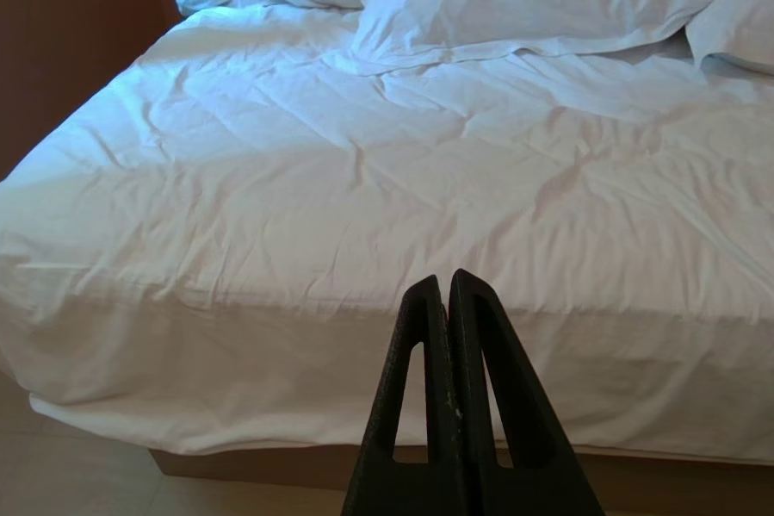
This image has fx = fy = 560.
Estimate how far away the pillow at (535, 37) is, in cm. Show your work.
Physical span ~ 60.5 cm
Endpoints: (355, 37), (669, 37)
Apparent span = 669 - 355 = 314 px
Distance from the camera = focal length * physical span / apparent span = 560 * 60.5 / 314 = 107.9 cm
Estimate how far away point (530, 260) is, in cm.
64.2
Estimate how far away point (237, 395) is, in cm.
77.0
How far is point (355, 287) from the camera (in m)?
0.642
